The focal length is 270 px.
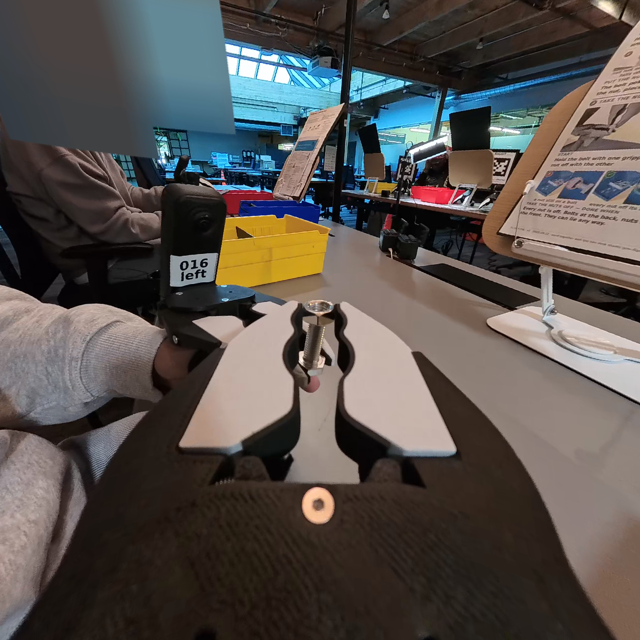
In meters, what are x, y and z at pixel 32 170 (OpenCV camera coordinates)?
(-0.764, -0.397, 0.713)

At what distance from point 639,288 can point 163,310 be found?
463 mm

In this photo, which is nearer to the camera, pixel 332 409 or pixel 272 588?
pixel 272 588

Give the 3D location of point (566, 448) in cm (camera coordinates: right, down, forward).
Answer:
(23.1, 12.0, 25.2)

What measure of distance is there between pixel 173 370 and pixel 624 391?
49.4cm

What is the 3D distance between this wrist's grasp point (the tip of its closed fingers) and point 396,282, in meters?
0.500

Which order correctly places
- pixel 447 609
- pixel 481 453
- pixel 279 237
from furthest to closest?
pixel 279 237, pixel 481 453, pixel 447 609

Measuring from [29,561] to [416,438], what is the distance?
0.819 ft

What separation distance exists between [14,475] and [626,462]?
1.649 ft

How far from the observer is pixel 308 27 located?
4874 millimetres

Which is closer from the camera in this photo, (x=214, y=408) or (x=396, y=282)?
(x=214, y=408)

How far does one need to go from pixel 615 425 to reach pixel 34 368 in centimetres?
55.4

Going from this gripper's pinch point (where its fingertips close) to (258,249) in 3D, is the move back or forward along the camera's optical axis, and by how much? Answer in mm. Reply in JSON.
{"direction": "forward", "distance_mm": 364}

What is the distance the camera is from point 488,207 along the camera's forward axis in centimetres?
195.9

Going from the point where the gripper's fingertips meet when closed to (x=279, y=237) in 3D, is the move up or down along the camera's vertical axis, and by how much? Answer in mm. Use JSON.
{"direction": "up", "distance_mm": 153}

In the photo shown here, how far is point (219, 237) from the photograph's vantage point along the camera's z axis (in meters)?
0.227

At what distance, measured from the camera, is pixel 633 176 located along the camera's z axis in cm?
29.6

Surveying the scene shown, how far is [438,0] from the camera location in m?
4.332

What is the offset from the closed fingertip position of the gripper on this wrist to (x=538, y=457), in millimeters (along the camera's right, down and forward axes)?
(198, 132, 97)

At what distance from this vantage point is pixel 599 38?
4.717 metres

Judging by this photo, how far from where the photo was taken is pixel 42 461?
0.217 metres

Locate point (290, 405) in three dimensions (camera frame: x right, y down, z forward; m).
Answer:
(-0.008, 0.024, 0.075)

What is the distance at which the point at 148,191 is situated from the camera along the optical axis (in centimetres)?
99.8

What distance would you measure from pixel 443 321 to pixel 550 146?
0.278 m

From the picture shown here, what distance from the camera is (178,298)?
213 millimetres

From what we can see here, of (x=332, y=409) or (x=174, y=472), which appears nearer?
(x=174, y=472)

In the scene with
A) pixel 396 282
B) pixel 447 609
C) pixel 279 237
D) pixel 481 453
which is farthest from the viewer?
pixel 396 282
